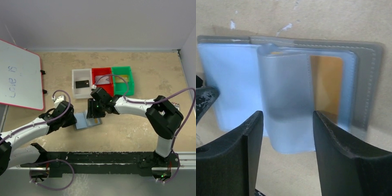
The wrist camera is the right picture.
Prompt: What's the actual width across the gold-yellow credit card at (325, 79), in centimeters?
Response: Around 2.1 cm.

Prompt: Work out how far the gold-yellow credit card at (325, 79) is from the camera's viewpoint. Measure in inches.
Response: Around 5.5 in.

